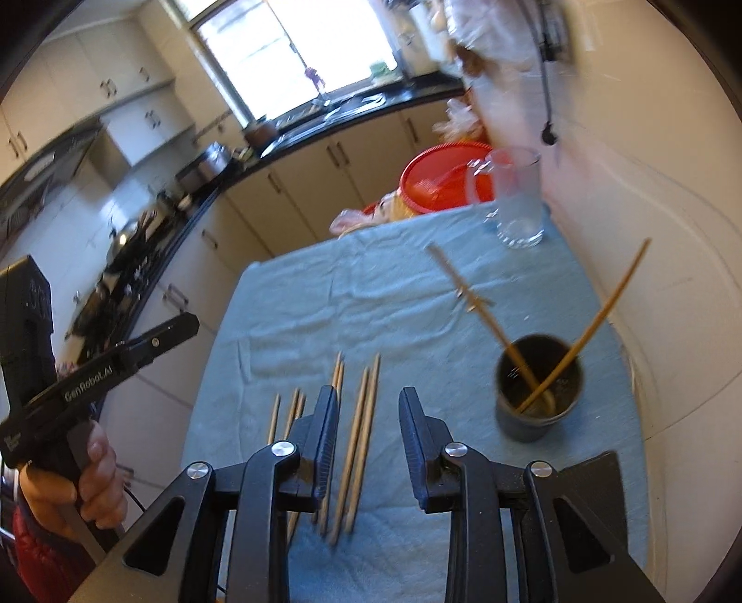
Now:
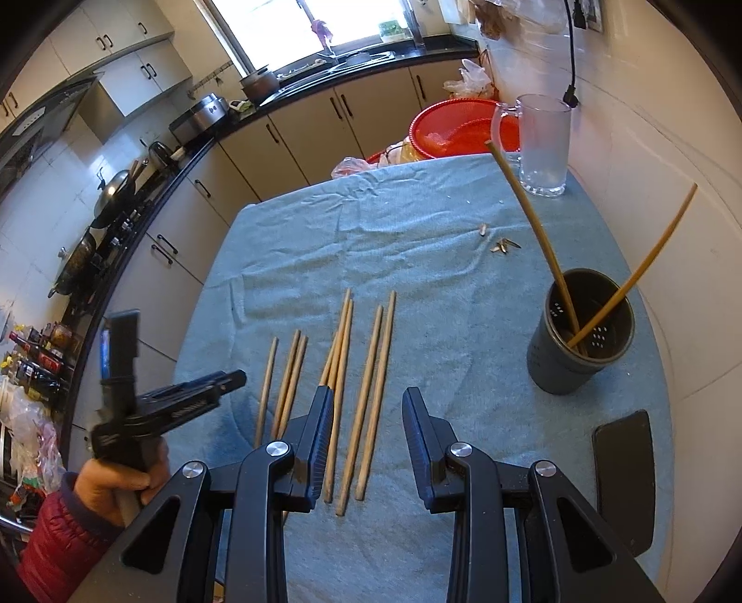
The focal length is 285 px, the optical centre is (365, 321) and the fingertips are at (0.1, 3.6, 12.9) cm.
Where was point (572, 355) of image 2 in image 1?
[524, 417]
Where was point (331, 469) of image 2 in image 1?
[325, 506]
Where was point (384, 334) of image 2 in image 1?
[370, 392]
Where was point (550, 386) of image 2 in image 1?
[516, 435]
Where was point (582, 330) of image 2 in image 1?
[538, 388]
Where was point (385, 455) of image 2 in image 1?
[369, 497]
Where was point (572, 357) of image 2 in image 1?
[524, 418]
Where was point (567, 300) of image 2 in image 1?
[522, 365]
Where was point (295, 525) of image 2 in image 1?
[295, 553]
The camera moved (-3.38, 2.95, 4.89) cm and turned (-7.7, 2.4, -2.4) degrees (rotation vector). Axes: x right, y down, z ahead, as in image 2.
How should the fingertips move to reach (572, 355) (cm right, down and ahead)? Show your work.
Match in image 1: (524, 417)
Lens distortion: too large to triangulate
Depth ≈ 15.9 cm
Right of the camera ≈ 14.5 cm
Down from the camera ≈ 2.4 cm
Offset = (right, down, depth) − fingertips = (14.5, 2.4, 15.9) − (0.1, 3.6, 12.9) = (14.4, -1.2, 3.0) cm
Is that point where the fingertips would close? no
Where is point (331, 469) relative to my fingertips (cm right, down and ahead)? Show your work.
Match in image 1: (325, 506)
Lens distortion: too large to triangulate
Depth ≈ 26.2 cm
Right of the camera ≈ -3.4 cm
Down from the camera ≈ 15.2 cm
Offset = (right, down, depth) − fingertips = (-3.4, 15.2, 26.2) − (0.1, 3.6, 12.9) = (-3.5, 11.6, 13.3) cm
Is that point where the fingertips would close? no
